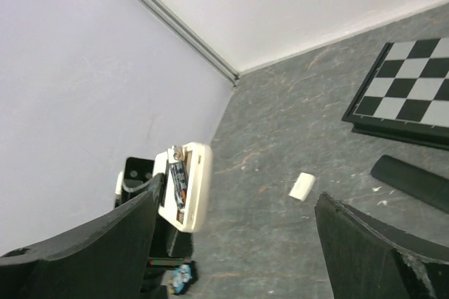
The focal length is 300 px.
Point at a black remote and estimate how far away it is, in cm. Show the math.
Position in the image: (436, 191)
Edge pixels: (430, 205), (441, 176)
Span in pixels = sqrt((441 - 430)**2 + (205 - 176)**2) = 31 px
Actual span ~ 3.9 cm
Distance from the camera = focal length * actual span / span in pixels = 300 * 3.9 / 31 = 37.7 cm
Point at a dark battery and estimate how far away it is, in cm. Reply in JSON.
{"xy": [178, 181], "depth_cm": 18.2}
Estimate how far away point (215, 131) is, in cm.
87.3
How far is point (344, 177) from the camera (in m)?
0.474
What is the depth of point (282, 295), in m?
0.449
